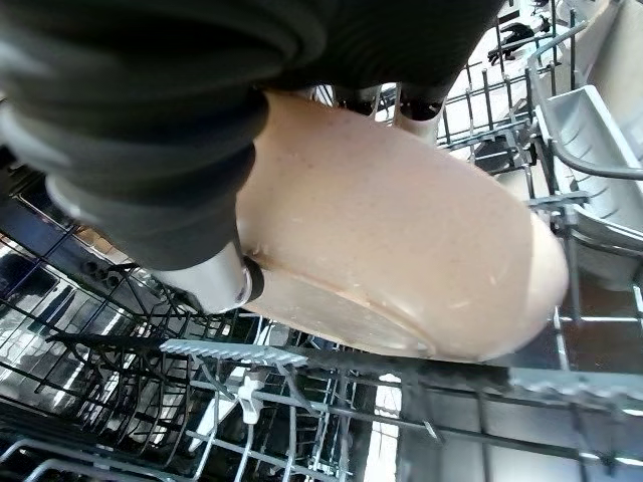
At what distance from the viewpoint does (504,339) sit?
11.5 cm

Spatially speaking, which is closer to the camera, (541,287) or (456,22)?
(456,22)

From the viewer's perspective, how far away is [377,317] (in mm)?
99

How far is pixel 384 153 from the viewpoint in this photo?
90 mm

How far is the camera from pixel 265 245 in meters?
0.097

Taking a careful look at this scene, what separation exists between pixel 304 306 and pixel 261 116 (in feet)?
0.251

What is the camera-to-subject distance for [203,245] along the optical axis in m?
0.070

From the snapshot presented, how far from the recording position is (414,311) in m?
0.095

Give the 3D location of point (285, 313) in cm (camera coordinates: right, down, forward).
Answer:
(-0.9, 2.6, 14.0)

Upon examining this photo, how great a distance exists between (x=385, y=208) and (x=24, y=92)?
0.249 ft

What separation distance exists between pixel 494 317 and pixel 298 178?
0.263ft

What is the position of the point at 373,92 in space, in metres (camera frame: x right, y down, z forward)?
(0.023, -0.055, 0.108)

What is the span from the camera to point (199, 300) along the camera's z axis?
94mm

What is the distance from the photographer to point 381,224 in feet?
0.292

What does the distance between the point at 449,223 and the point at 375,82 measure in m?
0.046

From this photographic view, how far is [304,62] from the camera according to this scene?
67 mm

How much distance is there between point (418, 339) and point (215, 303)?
6.7 cm

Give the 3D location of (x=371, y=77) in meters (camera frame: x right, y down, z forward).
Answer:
(0.018, -0.048, 0.087)

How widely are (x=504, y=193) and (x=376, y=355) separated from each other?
0.276 ft
